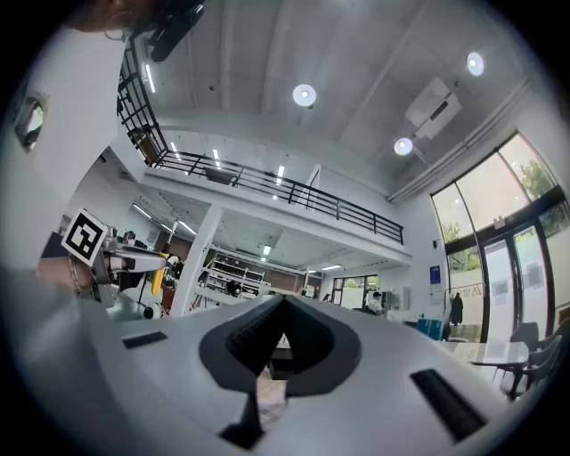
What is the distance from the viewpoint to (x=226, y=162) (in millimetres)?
3135

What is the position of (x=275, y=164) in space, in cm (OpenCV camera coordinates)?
(-54.4, -305.6, 593.9)

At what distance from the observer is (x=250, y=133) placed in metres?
3.779

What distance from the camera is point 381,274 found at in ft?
13.800

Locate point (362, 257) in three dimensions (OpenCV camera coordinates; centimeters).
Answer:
(261.9, 101.0, 428.3)

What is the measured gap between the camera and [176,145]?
17.505 ft

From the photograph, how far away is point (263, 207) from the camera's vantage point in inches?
106.68

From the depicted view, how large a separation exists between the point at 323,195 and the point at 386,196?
9.915 ft

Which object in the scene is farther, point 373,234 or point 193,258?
point 373,234

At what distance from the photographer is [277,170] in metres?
6.220

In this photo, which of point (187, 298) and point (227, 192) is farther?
point (227, 192)

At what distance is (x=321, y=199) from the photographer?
10.938ft

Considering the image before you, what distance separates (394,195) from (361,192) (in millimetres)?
1437

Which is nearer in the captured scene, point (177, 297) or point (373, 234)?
point (177, 297)

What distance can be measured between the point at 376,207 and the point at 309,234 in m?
3.052

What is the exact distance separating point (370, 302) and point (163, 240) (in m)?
11.075

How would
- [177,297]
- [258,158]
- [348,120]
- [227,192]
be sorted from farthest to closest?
[258,158] → [348,120] → [227,192] → [177,297]

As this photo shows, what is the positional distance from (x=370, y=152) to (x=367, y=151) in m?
0.146

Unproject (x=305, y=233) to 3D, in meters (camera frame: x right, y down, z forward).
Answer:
(0.398, 0.102, 2.818)

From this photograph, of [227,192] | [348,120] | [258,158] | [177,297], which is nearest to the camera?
[177,297]

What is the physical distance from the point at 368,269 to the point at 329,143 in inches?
205.25

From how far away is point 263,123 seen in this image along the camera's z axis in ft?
12.949

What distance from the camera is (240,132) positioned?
3718 millimetres
